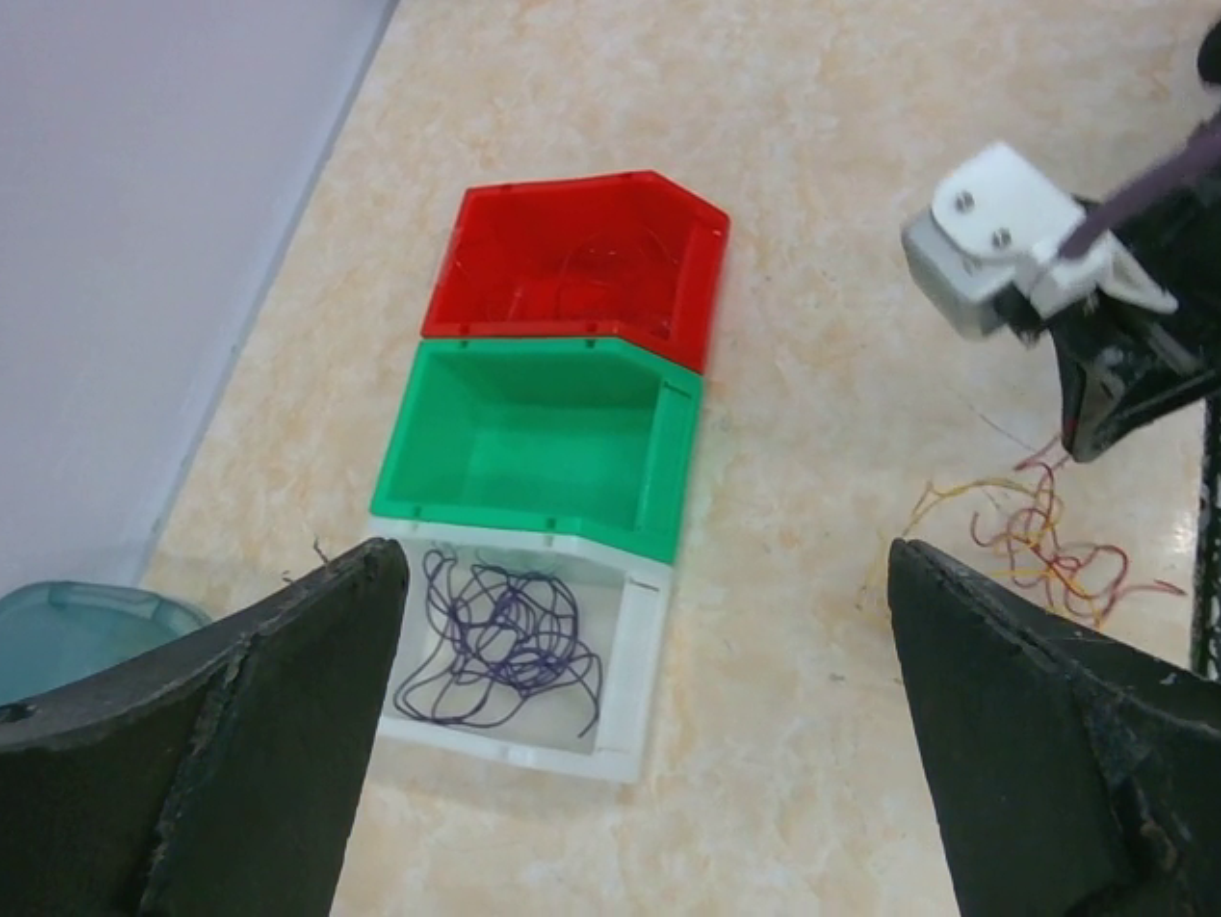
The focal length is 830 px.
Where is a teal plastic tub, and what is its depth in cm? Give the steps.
Pixel: (547, 424)
Edge pixels: (402, 411), (691, 458)
Apparent span = sqrt((691 - 402)^2 + (458 - 411)^2) = 293 px
Physical span: about 18.4 cm
Distance = focal length * physical span / apparent span = 830 * 18.4 / 293 = 52.1 cm
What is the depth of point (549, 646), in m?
0.51
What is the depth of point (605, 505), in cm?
54.0
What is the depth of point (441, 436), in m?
0.55
